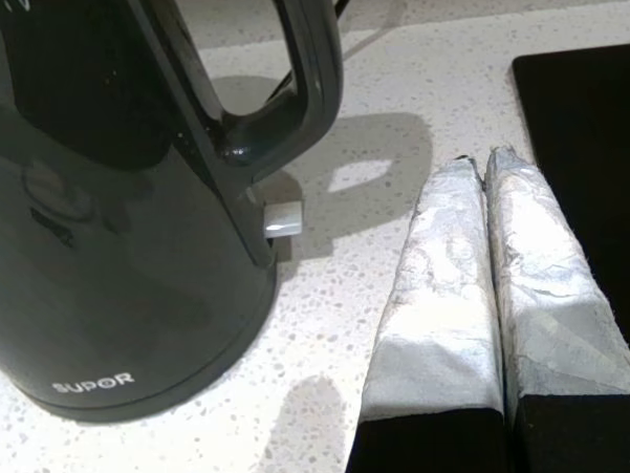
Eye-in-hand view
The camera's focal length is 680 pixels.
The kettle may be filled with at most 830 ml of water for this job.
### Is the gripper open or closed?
Closed, or nearly so.

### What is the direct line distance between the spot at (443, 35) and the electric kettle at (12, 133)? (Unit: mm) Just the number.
328

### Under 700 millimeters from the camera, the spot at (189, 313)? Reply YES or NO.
YES

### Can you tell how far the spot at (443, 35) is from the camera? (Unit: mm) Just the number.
469

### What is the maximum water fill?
830 ml

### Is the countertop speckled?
Yes, the light countertop has small speckles all over it.

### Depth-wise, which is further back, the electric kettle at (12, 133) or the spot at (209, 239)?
spot at (209, 239)

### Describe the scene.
A dark electric kettle with a large handle stands on a light speckled countertop. A flat black surface lies at the right, and two gripper fingers wrapped in worn silvery material reach in from the bottom right.

